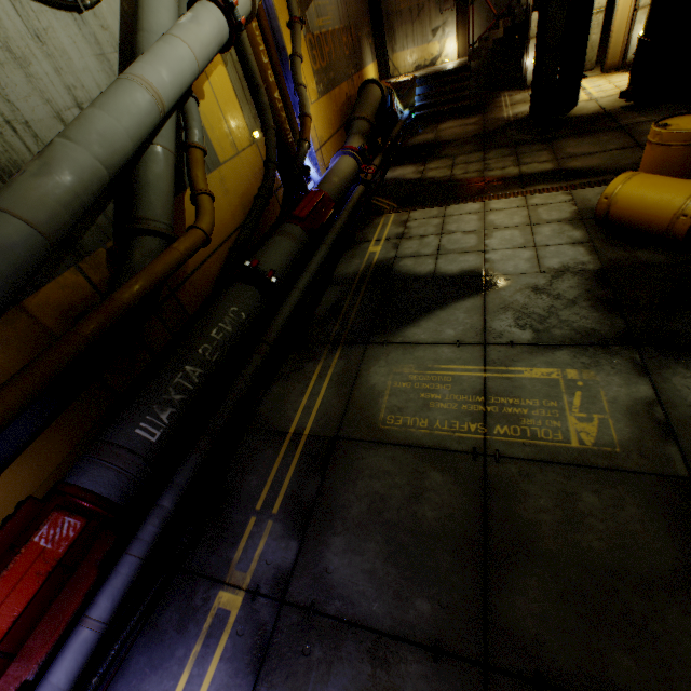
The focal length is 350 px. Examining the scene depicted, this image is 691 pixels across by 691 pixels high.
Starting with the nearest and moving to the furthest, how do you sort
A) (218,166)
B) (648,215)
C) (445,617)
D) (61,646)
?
1. (445,617)
2. (61,646)
3. (648,215)
4. (218,166)

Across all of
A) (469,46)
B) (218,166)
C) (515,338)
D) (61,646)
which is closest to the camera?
(61,646)

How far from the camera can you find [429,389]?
3.94 meters

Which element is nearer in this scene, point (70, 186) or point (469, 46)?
point (70, 186)

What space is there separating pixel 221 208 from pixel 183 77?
2467 mm

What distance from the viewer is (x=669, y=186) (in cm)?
436

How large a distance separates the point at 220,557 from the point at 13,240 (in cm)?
306

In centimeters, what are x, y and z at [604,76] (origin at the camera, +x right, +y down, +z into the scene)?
(878, -915, 1173)

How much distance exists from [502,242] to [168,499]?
5.93m

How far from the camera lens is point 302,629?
8.51ft

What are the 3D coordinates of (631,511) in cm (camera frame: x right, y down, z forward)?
(218, 126, 263)

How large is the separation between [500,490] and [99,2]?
7054 mm

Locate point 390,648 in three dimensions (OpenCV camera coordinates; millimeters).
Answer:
(311, 2102, 2398)

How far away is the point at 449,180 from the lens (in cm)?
830

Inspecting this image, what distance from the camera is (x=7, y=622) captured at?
2498mm

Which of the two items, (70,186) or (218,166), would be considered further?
(218,166)

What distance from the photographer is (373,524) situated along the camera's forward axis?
9.91ft

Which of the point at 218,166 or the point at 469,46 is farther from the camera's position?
the point at 469,46

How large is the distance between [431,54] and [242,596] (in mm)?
19626

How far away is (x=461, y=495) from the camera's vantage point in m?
3.02

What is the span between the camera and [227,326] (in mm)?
4746

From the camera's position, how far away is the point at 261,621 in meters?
2.70

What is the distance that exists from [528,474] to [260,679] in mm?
2582
